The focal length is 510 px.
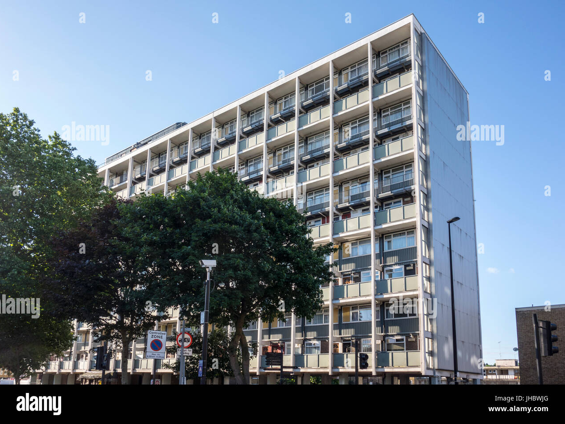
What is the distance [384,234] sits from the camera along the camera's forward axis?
1676 inches

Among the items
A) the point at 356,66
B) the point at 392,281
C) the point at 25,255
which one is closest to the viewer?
the point at 25,255

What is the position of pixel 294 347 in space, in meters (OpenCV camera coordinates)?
(1.01, 11.43, 43.59)

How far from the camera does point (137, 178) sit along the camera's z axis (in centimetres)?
6968

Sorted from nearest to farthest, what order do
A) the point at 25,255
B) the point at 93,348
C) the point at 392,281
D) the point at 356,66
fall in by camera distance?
the point at 93,348
the point at 25,255
the point at 392,281
the point at 356,66

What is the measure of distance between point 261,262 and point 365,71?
26.0m

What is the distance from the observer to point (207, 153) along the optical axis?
204 feet

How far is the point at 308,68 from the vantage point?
167 feet

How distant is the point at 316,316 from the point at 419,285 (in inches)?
389

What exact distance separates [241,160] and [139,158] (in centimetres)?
2047

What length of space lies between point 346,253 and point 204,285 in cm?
2005

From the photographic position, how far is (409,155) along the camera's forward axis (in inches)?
1652

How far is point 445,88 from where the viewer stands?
48663 millimetres

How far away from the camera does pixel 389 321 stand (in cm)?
3957

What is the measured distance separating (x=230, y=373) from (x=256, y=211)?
517 inches

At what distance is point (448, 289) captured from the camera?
41.4 metres

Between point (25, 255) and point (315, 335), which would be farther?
point (315, 335)

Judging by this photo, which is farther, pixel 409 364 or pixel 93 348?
pixel 409 364

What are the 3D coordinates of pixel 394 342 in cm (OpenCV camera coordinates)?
(848, 988, 3910)

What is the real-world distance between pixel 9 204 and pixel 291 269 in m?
18.2

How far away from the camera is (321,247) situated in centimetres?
3228
